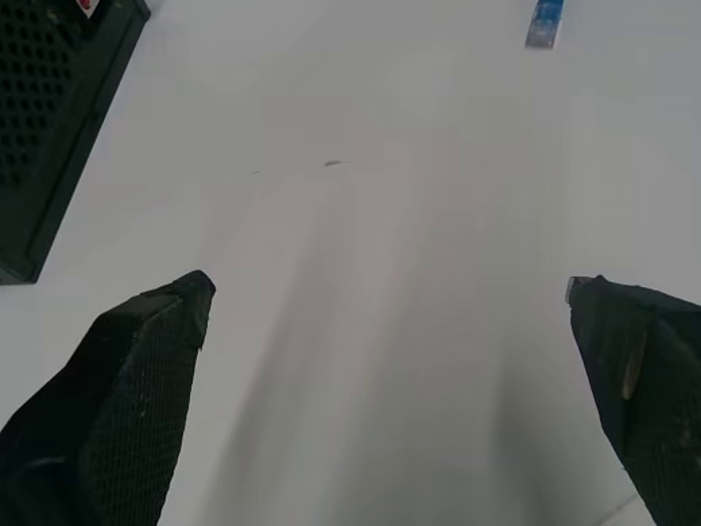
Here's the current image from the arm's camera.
pixel x=310, y=239 camera distance	20cm
true distance pixel x=370, y=506 to pixel x=286, y=447	3cm
real distance pixel x=339, y=273 to pixel x=310, y=239	2cm
pixel x=286, y=447 depth (from camera)	16cm
distance between pixel x=476, y=154 and pixel x=348, y=174	5cm
pixel x=339, y=273 camera distance	19cm
depth order pixel x=476, y=154 vs pixel x=290, y=492 - farther	Pixel x=476, y=154
sensor-to-pixel x=348, y=174 distance	21cm
